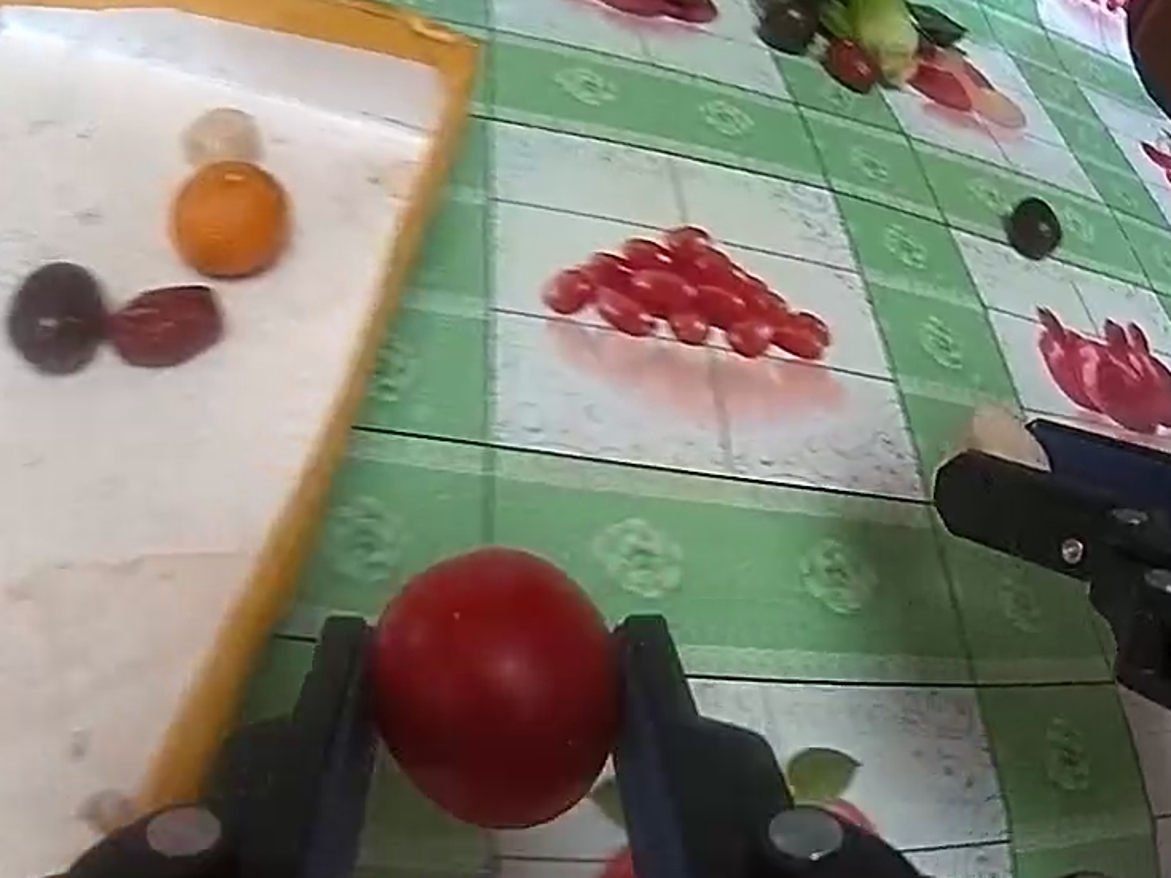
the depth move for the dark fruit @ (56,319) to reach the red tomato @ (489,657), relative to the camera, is closer
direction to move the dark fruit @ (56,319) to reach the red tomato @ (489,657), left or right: right
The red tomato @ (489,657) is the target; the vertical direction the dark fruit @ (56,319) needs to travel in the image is down.
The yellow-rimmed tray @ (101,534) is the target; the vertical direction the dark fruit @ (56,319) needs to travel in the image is down.
